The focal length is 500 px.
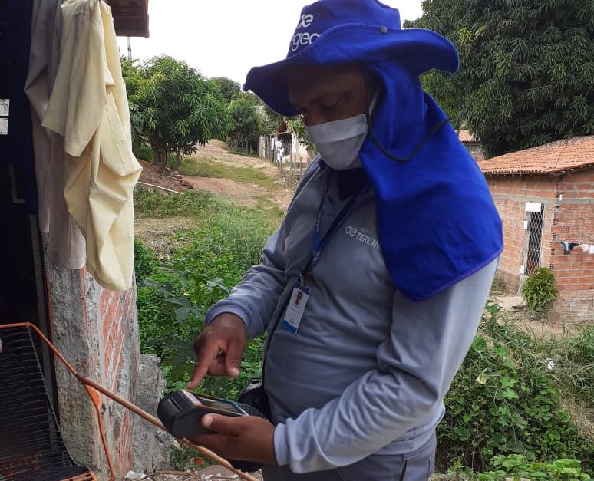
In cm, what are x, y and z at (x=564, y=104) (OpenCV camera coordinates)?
(649, -330, 1217)

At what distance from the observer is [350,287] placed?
1112 millimetres

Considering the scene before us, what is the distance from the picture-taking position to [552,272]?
9383mm

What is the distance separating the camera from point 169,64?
16141 millimetres

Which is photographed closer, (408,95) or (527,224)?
(408,95)

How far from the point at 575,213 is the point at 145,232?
326 inches

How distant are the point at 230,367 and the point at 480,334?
14.0 feet

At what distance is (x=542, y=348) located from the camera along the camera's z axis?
17.1 ft

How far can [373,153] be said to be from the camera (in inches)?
41.7

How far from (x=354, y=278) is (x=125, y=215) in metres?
0.78

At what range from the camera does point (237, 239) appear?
860 centimetres

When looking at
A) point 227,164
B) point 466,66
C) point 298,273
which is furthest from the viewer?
point 227,164

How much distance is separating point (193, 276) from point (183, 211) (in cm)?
785

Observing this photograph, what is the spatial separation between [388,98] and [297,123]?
18.9 m

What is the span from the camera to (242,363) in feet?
13.4

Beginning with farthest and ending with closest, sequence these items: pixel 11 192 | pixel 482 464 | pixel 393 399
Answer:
pixel 482 464 → pixel 11 192 → pixel 393 399

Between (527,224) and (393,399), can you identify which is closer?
(393,399)

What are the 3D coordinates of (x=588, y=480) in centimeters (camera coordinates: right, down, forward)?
(172, 142, 297)

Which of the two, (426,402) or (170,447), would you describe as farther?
(170,447)

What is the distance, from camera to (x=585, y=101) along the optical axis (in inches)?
471

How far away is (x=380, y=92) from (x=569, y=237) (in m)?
9.62

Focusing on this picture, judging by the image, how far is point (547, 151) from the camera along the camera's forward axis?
1125 cm

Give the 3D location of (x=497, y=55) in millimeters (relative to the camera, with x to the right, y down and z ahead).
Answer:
(5067, -4670, 12664)
